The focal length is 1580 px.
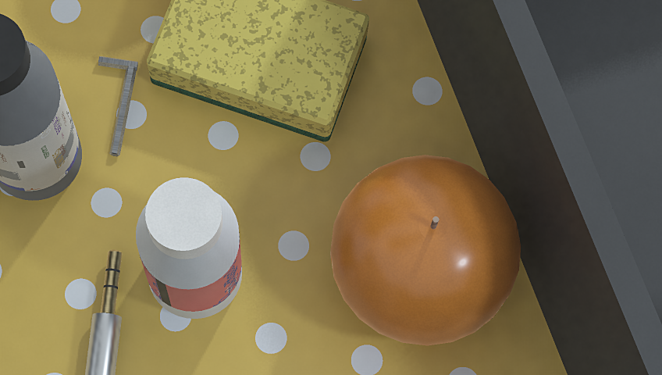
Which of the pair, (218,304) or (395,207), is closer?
(395,207)

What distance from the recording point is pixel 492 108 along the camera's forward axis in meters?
0.682

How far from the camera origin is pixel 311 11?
72.4cm

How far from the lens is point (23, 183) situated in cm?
69.6

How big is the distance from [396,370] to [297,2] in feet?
0.569

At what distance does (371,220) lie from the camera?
0.652m

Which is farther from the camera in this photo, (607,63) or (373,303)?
(607,63)

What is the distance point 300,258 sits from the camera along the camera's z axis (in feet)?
2.350

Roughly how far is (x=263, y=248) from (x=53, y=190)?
98mm

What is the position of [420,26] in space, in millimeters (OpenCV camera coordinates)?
(43, -76, 752)

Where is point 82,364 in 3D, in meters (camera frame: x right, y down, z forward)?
(-0.110, 0.078, 0.699)

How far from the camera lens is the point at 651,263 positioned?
718 mm

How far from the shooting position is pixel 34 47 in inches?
25.11

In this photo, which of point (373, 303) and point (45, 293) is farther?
point (45, 293)

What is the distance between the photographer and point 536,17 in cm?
75.2

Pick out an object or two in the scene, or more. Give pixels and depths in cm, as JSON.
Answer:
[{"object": "sponge", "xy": [262, 58], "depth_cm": 71.7}, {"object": "hex key", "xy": [123, 98], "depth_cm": 73.2}]

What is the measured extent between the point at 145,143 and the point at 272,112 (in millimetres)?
62

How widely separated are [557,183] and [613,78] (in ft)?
0.462
